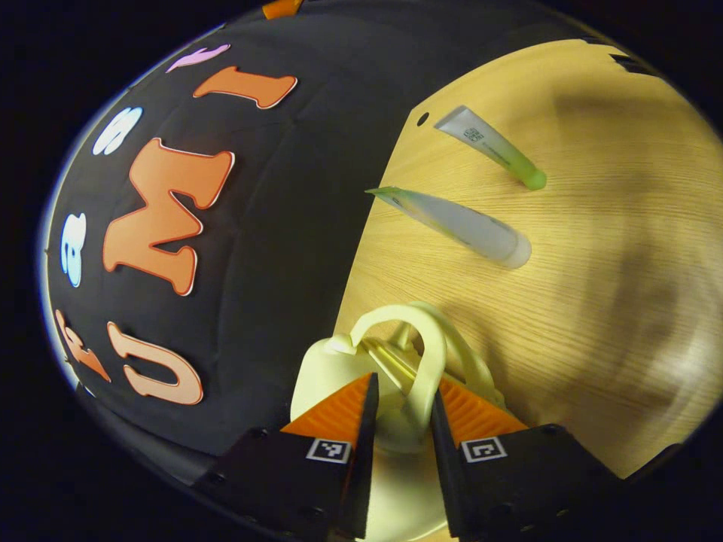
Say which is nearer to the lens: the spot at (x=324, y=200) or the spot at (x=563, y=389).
the spot at (x=563, y=389)
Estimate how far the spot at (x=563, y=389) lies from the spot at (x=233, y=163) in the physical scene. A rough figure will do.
31 inches
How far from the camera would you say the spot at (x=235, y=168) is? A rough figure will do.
21 inches
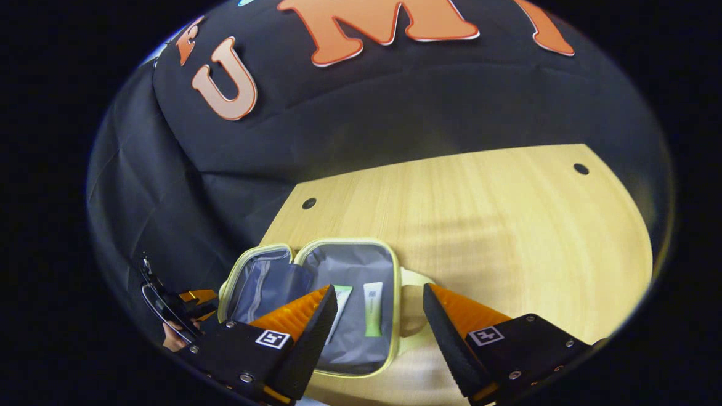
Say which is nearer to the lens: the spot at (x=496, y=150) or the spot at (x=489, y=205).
the spot at (x=489, y=205)
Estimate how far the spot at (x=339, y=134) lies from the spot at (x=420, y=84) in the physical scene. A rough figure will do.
10 inches
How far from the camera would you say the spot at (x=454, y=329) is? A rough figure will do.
3 inches
